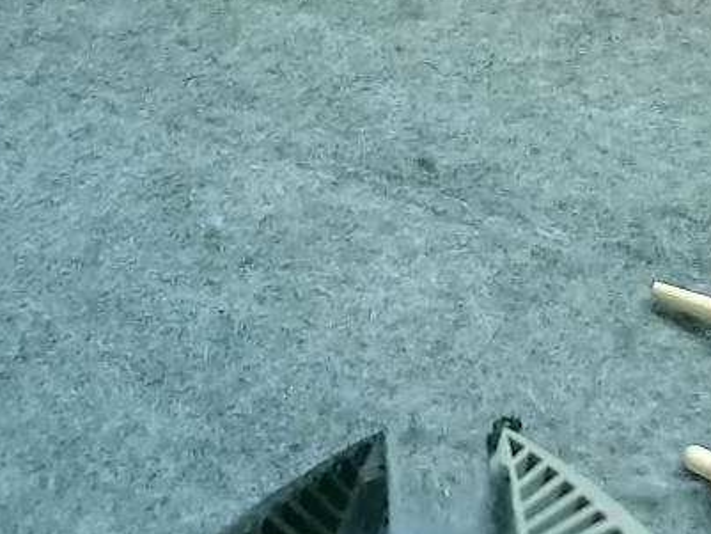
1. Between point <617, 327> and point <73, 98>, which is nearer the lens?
I'd say point <617, 327>.
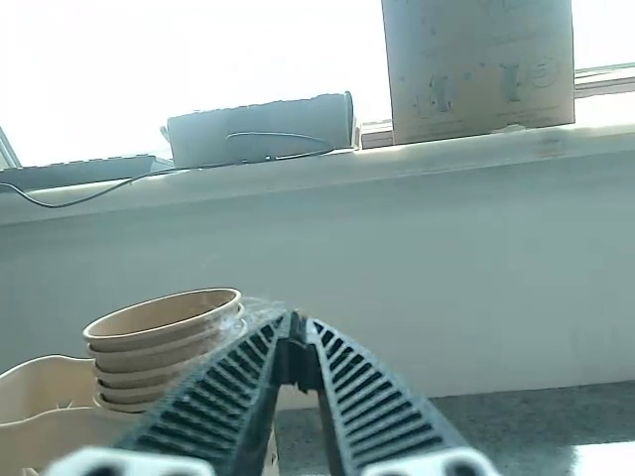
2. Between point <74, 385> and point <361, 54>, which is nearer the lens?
I'd say point <74, 385>.
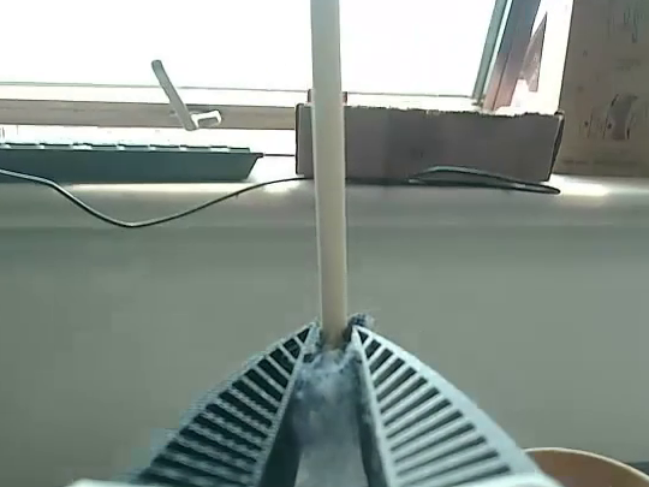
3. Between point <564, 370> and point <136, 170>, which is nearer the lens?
I'd say point <136, 170>.
